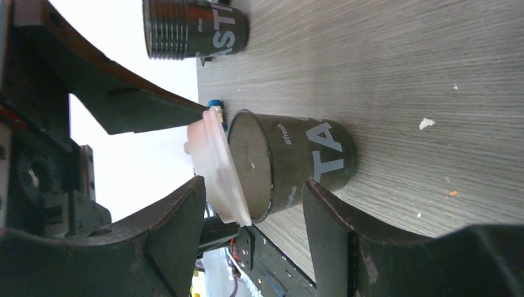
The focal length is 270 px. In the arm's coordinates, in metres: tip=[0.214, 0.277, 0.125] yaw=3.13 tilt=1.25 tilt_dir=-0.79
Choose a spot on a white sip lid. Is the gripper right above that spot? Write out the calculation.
White sip lid: at (206, 145)
Where the gripper would land: (253, 184)
Offset right in the image ≈ -0.029 m
Offset up in the image ≈ 0.020 m
Image right, in the arm's axes = (cos(yaw), sin(yaw)) = (cos(3.13), sin(3.13)) = (-1.000, 0.012)
Image up, in the arm's axes = (-sin(yaw), cos(yaw)) = (-0.012, -1.000)
Move = offset right × image right + offset up × image up = -0.029 × (-1.000, 0.012) + 0.020 × (-0.012, -1.000) = (0.029, -0.020) m
Target = tip + move = (0.214, 0.277) + (0.029, -0.020) = (0.243, 0.257) m
Distance to move = √(0.029² + (-0.020)²) = 0.035 m
Lined up (within 0.02 m)? 0.035 ≥ 0.02, so no
